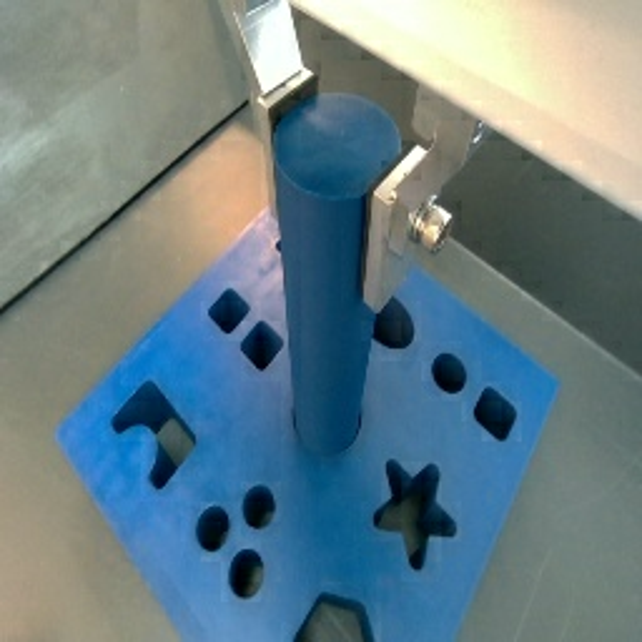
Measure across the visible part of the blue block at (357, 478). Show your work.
Actual size ~ 24.7 cm
Endpoints: (107, 374), (496, 537)
Apparent size = sqrt((496 - 107)**2 + (537 - 374)**2) = 422 px
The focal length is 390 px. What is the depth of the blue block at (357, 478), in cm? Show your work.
Depth = focal length * actual size / apparent size = 390 * 24.7 / 422 = 22.8 cm
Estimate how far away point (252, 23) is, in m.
0.12
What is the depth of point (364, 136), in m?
0.12
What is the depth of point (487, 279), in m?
0.35
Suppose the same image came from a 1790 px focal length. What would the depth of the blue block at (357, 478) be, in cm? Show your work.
Depth = focal length * actual size / apparent size = 1790 * 24.7 / 422 = 104.8 cm
